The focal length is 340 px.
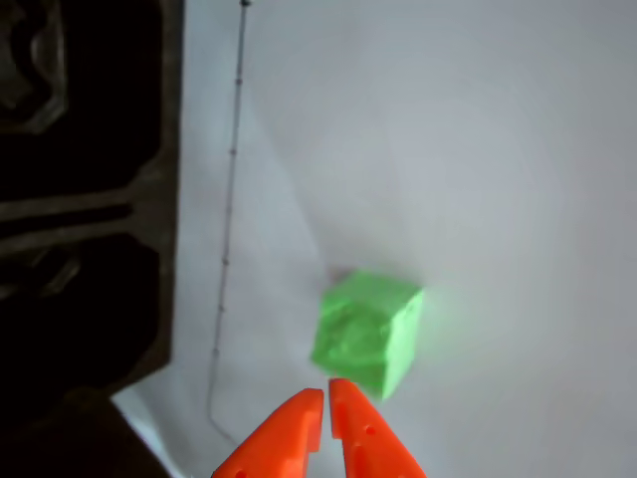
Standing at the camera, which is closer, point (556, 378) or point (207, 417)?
point (556, 378)

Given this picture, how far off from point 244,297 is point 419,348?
0.107 meters

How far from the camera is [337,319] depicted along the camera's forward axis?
0.135 metres

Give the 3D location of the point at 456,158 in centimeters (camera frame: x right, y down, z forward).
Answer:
(5.0, -3.1, 12.4)

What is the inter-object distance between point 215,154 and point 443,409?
0.562 ft

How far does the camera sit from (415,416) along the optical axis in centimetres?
15.7

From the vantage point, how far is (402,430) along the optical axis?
0.162 meters

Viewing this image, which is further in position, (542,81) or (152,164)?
(152,164)

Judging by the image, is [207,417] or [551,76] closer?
[551,76]

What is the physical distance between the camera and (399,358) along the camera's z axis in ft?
0.446

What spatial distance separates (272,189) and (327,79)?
59 millimetres

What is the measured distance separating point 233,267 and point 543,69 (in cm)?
17.2

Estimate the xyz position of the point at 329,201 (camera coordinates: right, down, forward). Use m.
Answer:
(0.006, -0.020, 0.160)

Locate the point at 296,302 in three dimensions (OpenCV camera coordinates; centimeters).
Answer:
(-1.1, 3.1, 18.6)

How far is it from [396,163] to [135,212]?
0.150m

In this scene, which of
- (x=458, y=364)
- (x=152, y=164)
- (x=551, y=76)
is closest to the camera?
(x=551, y=76)

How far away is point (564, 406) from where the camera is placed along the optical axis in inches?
4.67

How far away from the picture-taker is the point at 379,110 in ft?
0.452

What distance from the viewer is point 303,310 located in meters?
0.184

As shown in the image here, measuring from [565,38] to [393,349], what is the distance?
0.112 metres

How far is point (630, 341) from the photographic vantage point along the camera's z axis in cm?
10.2

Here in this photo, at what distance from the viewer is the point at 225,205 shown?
0.200 m

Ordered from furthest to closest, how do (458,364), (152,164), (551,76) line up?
(152,164)
(458,364)
(551,76)
